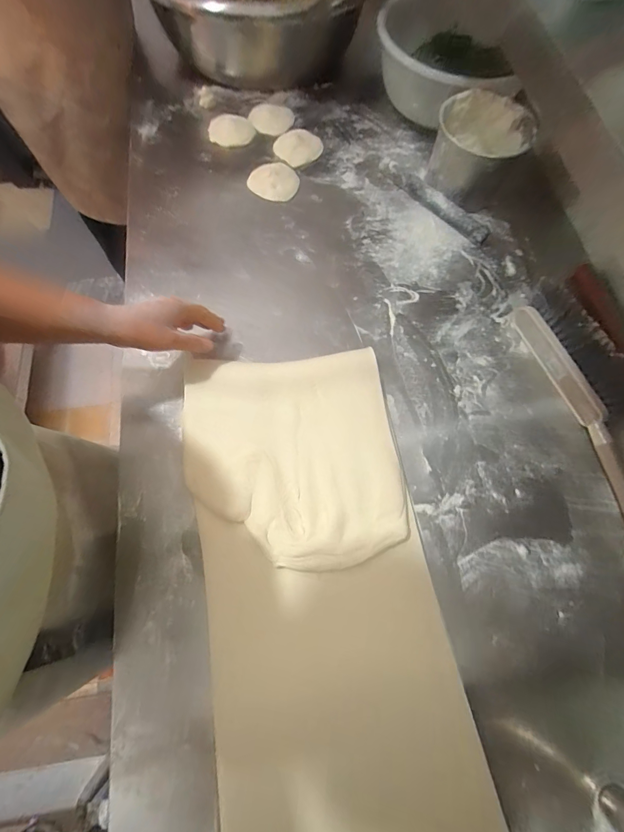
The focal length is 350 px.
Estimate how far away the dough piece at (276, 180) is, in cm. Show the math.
Edge pixels: (246, 182), (299, 182)
Physical span ≈ 9.8 cm
Apparent span = 299 - 246 = 53 px
Depth = focal length × physical span / apparent span = 350 × 9.8 / 53 = 64.7 cm
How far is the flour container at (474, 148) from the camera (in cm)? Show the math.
Edge pixels: (510, 97), (442, 194)
Physical span ≈ 20.7 cm
Apparent span = √((510 - 442)² + (194 - 97)²) = 118 px
Depth = focal length × physical span / apparent span = 350 × 20.7 / 118 = 61.4 cm
